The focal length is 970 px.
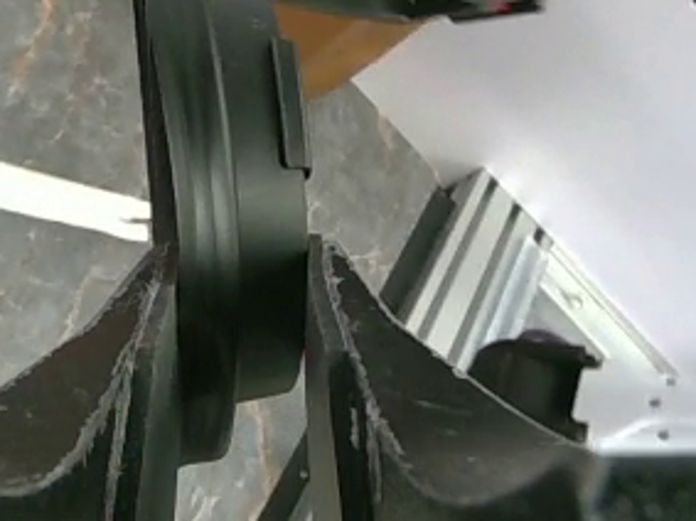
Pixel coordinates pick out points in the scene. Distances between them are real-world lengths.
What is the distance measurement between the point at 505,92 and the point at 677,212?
0.165 m

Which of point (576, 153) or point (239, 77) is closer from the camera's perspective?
point (239, 77)

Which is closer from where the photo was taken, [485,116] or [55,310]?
[55,310]

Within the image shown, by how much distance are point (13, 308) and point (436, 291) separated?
1.084 feet

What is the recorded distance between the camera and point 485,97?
30.57 inches

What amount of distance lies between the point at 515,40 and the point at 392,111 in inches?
4.54

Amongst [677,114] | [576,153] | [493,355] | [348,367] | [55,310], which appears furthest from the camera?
[576,153]

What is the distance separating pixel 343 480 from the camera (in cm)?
8.9

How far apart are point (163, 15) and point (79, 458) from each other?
0.313ft

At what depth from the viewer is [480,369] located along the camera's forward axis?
54.5 centimetres

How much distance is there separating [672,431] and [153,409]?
42.6 cm

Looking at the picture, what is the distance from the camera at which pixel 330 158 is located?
2.310ft

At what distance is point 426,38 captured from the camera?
750 millimetres

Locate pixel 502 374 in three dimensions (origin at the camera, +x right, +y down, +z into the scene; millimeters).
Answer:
(80, 59, 527)

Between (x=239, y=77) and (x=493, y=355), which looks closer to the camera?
(x=239, y=77)

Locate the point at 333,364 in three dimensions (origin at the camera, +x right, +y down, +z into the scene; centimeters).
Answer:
(-0.2, 1.0, 9.9)

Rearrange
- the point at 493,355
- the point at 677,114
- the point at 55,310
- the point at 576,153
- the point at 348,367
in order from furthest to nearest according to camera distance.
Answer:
the point at 576,153, the point at 677,114, the point at 493,355, the point at 55,310, the point at 348,367

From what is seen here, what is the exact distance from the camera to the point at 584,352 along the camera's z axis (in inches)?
20.68

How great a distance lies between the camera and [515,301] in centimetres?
78.2

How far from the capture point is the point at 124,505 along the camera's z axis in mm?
78

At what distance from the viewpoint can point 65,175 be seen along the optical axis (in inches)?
21.41

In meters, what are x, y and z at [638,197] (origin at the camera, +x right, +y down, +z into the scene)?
(0.230, -0.052, 0.791)

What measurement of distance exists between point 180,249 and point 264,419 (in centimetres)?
44.6
